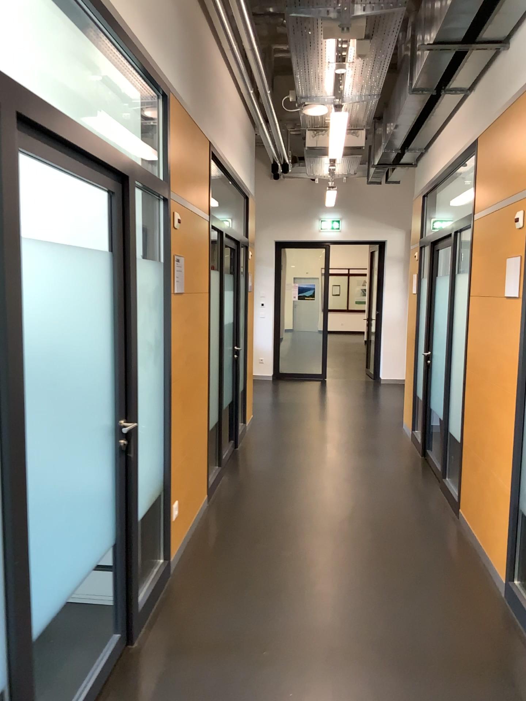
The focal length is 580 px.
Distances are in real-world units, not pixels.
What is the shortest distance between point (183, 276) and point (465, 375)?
6.32ft

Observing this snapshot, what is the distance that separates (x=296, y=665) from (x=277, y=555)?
101 cm

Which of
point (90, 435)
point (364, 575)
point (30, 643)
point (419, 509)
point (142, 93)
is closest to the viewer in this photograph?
point (30, 643)

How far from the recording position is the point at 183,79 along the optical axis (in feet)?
11.2

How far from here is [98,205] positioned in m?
3.38

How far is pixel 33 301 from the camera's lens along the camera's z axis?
1.69 metres

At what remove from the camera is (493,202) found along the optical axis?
3.49 meters

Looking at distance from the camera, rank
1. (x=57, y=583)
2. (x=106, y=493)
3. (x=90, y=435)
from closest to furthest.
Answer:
(x=57, y=583) < (x=90, y=435) < (x=106, y=493)

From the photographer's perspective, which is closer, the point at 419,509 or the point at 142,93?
the point at 142,93

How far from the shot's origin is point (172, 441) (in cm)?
349

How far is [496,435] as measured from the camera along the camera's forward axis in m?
3.35

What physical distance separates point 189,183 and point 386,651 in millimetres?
2746

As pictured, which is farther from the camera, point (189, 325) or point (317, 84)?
point (317, 84)

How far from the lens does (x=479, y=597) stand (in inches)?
120

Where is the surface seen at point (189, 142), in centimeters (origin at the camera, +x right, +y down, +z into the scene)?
(-45, -124, 358)

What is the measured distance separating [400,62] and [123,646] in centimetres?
393

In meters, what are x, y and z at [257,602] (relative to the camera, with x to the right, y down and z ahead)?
(-0.02, 1.31, 2.93)

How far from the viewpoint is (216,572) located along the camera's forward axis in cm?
325

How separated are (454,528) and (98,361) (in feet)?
8.94

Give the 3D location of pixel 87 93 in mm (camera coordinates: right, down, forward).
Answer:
(-1045, -1498, 3480)

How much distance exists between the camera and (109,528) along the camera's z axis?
246cm

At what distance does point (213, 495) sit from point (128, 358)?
213 cm

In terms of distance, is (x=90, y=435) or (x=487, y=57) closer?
(x=90, y=435)
